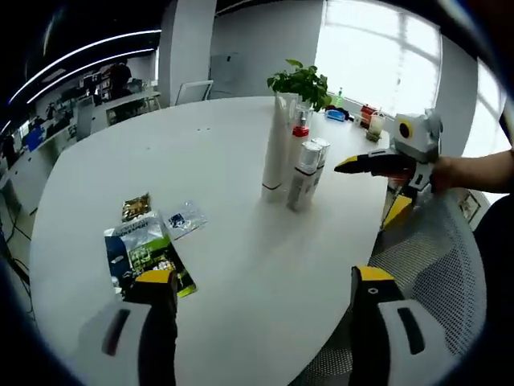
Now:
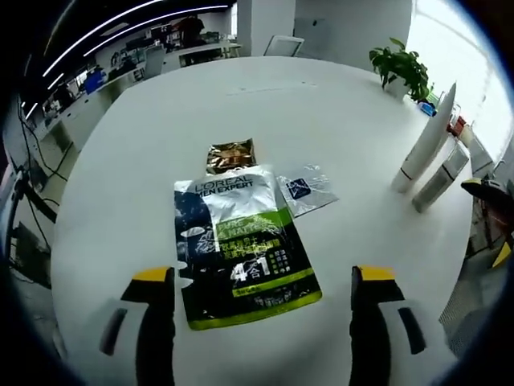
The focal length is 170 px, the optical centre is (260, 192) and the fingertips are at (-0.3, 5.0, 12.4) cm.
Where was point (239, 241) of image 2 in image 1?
[142, 260]
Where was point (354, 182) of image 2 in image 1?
[222, 206]
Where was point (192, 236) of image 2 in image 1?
[117, 261]
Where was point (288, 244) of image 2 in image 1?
[169, 256]
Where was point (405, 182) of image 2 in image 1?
[269, 193]
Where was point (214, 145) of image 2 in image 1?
[126, 202]
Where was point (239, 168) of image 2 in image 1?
[141, 215]
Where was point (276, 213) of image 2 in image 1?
[162, 239]
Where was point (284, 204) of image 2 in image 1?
[167, 233]
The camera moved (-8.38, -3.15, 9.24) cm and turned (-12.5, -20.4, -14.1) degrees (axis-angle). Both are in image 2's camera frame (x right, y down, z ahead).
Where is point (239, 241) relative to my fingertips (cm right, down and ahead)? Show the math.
Same point in image 1: (142, 260)
Lens distortion: too large to triangulate
Depth by eye ≈ 15.2 cm
Right of the camera = (x - centre x) * depth / focal length = (239 - 260) * 15.2 / 170 = -1.9 cm
Down from the camera = (y - centre y) * depth / focal length = (241 - 192) * 15.2 / 170 = 4.4 cm
Offset = (right, down, depth) - fingertips = (-1.9, 4.4, 15.2) - (-0.3, 5.0, 12.4) = (-1.6, -0.6, 2.8) cm
Between the fingers? no
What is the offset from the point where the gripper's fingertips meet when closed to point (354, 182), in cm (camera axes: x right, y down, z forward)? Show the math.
Same point in image 1: (222, 206)
Lens distortion: too large to triangulate
Depth by eye ≈ 20.2 cm
Right of the camera ≈ 12.5 cm
Down from the camera ≈ -1.4 cm
Offset = (right, down, depth) - fingertips = (12.5, -1.4, 20.2) - (-0.3, 5.0, 12.4) = (12.8, -6.4, 7.8) cm
Between the fingers? no
